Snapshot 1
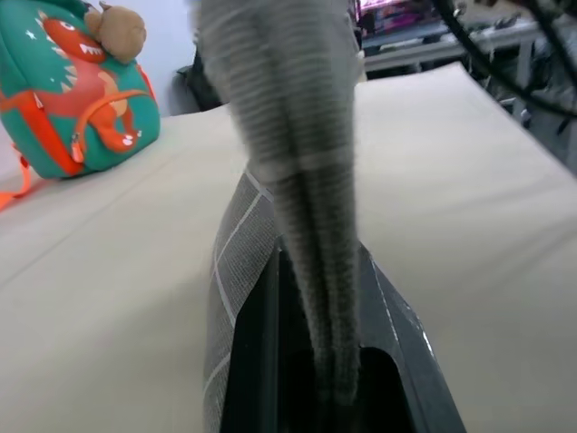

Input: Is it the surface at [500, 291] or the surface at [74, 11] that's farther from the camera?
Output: The surface at [74, 11].
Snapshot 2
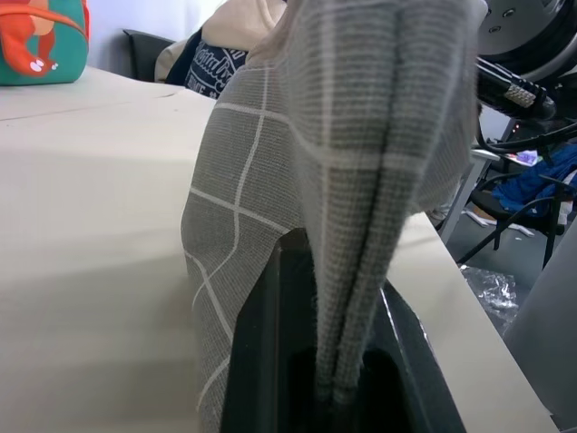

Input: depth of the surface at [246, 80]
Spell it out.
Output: Five inches.
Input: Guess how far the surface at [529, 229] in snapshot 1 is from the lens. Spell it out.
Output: Eight inches.
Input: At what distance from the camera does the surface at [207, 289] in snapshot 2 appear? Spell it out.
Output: Five inches.
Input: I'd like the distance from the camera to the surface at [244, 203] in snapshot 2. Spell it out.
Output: Five inches.
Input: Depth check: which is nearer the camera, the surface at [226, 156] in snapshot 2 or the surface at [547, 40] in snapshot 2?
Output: The surface at [226, 156] in snapshot 2.
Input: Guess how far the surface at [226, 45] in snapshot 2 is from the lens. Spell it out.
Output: Thirty-three inches.
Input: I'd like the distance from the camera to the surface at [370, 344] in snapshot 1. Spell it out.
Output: Two inches.
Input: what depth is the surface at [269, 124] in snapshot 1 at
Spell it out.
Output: Two inches.
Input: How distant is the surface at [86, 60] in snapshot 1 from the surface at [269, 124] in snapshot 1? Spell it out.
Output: Twenty-one inches.
